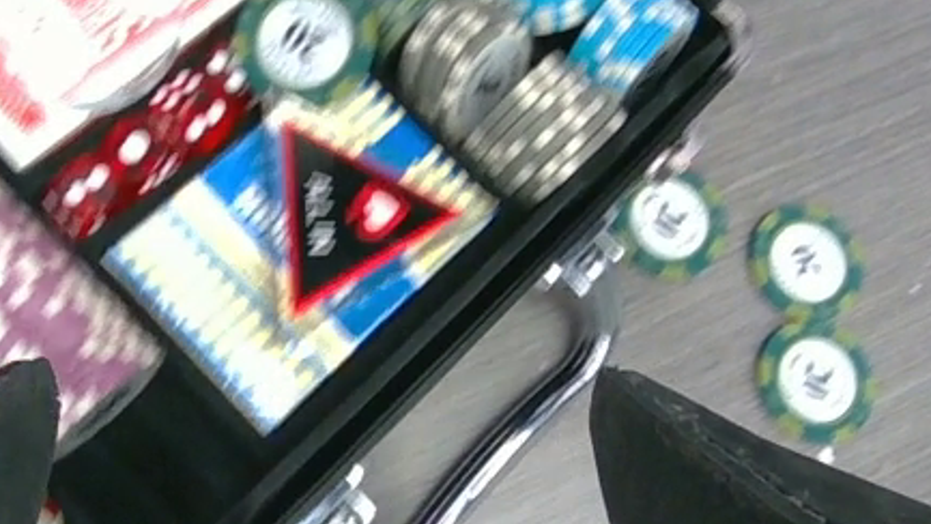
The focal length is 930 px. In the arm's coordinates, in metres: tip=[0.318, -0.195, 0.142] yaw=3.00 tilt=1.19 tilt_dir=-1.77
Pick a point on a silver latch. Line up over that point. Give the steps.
Silver latch: pixel (340, 518)
Where the gripper would land: (270, 460)
Error right in the picture ≈ 0.018 m
Error up in the picture ≈ -0.015 m
Picture right, in the arm's axes = (cos(yaw), sin(yaw)) = (cos(3.00), sin(3.00)) = (-0.990, 0.141)
Picture up, in the arm's axes = (-sin(yaw), cos(yaw)) = (-0.141, -0.990)
Move = error right × picture right + error up × picture up = 0.018 × (-0.990, 0.141) + (-0.015) × (-0.141, -0.990) = (-0.016, 0.017) m
Target = tip + move = (0.318, -0.195) + (-0.016, 0.017) = (0.302, -0.178) m
Length of the move = √((-0.016)² + 0.017²) = 0.023 m
Lined up before the move (within 0.02 m)? 0.023 ≥ 0.02, so no
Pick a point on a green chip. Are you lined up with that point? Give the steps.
Green chip: pixel (815, 385)
Where the gripper would land: (270, 460)
Error right in the picture ≈ 0.176 m
Error up in the picture ≈ 0.029 m
Picture right, in the arm's axes = (cos(yaw), sin(yaw)) = (cos(3.00), sin(3.00)) = (-0.990, 0.141)
Picture up, in the arm's axes = (-sin(yaw), cos(yaw)) = (-0.141, -0.990)
Move = error right × picture right + error up × picture up = 0.176 × (-0.990, 0.141) + 0.029 × (-0.141, -0.990) = (-0.178, -0.004) m
Target = tip + move = (0.318, -0.195) + (-0.178, -0.004) = (0.140, -0.199) m
Length of the move = √((-0.178)² + (-0.004)²) = 0.178 m
Lined up (within 0.02 m)? 0.178 ≥ 0.02, so no
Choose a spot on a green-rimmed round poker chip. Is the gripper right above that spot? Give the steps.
Green-rimmed round poker chip: pixel (308, 35)
Where the gripper would land: (270, 460)
Error right in the picture ≈ 0.008 m
Error up in the picture ≈ 0.117 m
Picture right, in the arm's axes = (cos(yaw), sin(yaw)) = (cos(3.00), sin(3.00)) = (-0.990, 0.141)
Picture up, in the arm's axes = (-sin(yaw), cos(yaw)) = (-0.141, -0.990)
Move = error right × picture right + error up × picture up = 0.008 × (-0.990, 0.141) + 0.117 × (-0.141, -0.990) = (-0.024, -0.115) m
Target = tip + move = (0.318, -0.195) + (-0.024, -0.115) = (0.294, -0.310) m
Length of the move = √((-0.024)² + (-0.115)²) = 0.117 m
Lined up (within 0.02 m)? 0.117 ≥ 0.02, so no
